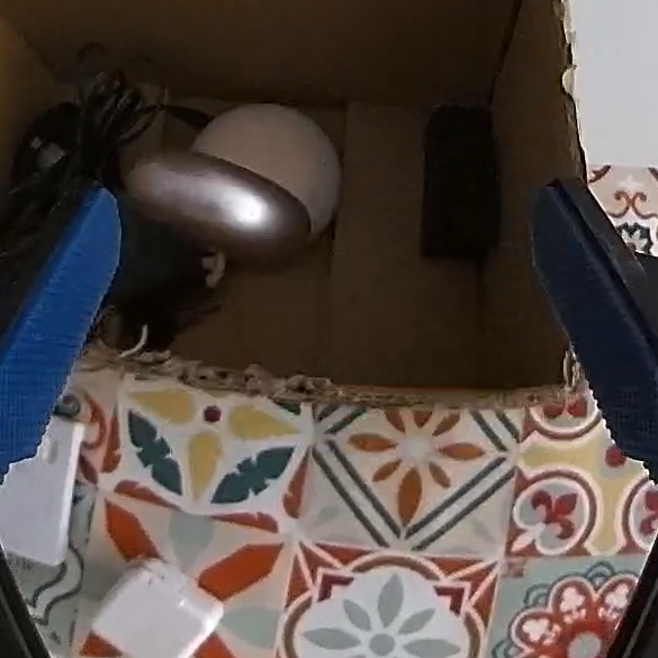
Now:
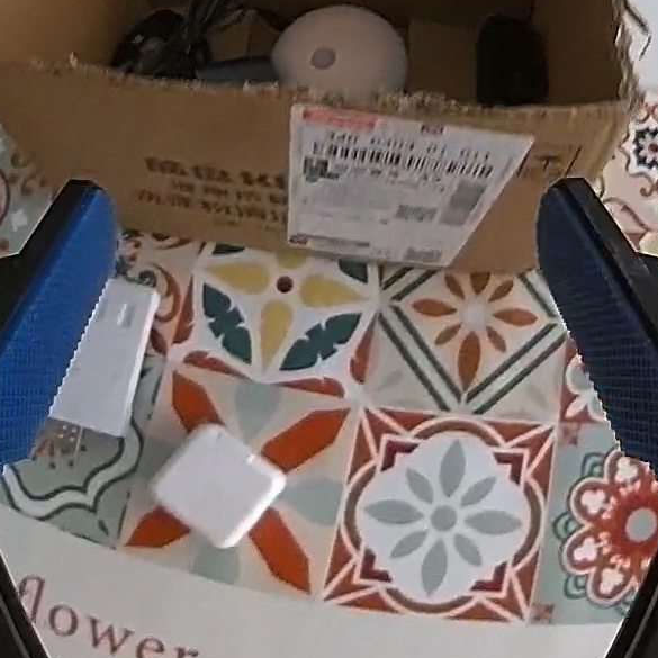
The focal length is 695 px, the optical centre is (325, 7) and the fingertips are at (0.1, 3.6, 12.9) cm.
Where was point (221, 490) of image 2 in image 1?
[159, 626]
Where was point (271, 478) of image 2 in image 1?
[204, 620]
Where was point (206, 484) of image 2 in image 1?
[145, 619]
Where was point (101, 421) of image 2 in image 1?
[38, 552]
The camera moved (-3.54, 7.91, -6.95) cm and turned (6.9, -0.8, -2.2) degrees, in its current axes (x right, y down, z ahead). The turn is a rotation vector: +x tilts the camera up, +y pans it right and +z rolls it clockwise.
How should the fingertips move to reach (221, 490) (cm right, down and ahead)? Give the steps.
Match in image 1: (159, 626)
Lens distortion: too large to triangulate
Depth ≈ 23.2 cm
Right of the camera ≈ -4.3 cm
Down from the camera ≈ 19.8 cm
From the fingertips = (right, down, depth) − fingertips = (-4.3, 19.8, 23.2) − (0.1, 3.6, 12.9) = (-4.4, 16.2, 10.3) cm
Between the fingers? no
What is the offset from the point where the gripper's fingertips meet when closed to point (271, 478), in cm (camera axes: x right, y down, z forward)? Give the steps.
Match in image 1: (204, 620)
Lens distortion: too large to triangulate
Depth ≈ 23.7 cm
Right of the camera ≈ -2.2 cm
Down from the camera ≈ 19.3 cm
From the fingertips = (right, down, depth) − fingertips = (-2.2, 19.3, 23.7) − (0.1, 3.6, 12.9) = (-2.3, 15.7, 10.8) cm
Between the fingers? no
